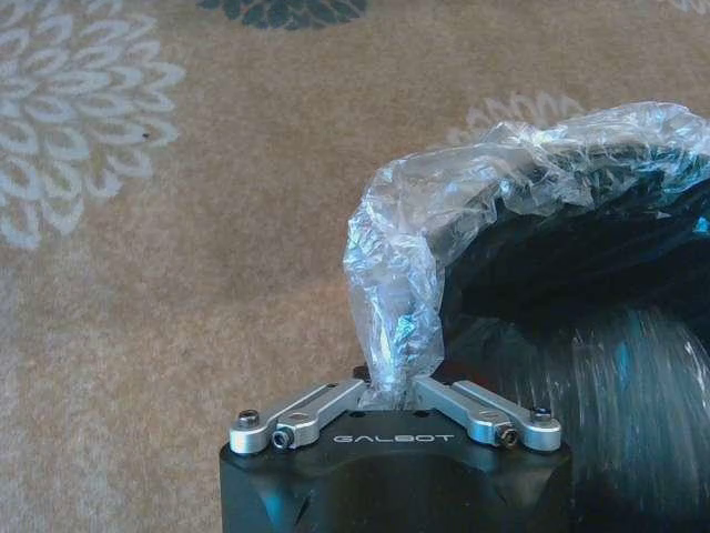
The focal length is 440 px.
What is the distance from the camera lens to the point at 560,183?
0.647 ft

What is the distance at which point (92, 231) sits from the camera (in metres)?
0.463

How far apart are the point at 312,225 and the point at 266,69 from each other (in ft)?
0.810

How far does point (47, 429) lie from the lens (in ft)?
1.265

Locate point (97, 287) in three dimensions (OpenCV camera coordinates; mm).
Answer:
(-264, 15, 442)

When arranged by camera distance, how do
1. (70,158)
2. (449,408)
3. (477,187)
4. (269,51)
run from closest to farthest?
(449,408) → (477,187) → (70,158) → (269,51)

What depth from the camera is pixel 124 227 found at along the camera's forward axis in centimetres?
47.1

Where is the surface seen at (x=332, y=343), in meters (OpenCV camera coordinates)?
(-0.026, 0.075, 0.461)

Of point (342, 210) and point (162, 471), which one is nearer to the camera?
point (162, 471)

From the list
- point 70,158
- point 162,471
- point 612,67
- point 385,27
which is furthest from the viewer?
point 612,67

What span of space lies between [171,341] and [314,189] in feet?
0.776

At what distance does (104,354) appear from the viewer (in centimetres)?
41.8

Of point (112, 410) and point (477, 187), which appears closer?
point (477, 187)

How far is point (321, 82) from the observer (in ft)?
1.971

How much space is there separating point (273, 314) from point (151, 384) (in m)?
0.134

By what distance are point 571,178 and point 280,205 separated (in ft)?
1.214

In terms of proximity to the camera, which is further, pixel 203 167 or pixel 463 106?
pixel 463 106

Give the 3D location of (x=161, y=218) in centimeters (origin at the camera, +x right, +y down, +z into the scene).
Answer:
(-21.7, -6.0, 48.3)

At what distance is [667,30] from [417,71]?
0.520 meters

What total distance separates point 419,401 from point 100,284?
0.399 meters

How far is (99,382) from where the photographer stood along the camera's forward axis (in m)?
0.408

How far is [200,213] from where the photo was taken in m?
0.493

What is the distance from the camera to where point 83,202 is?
0.474 m
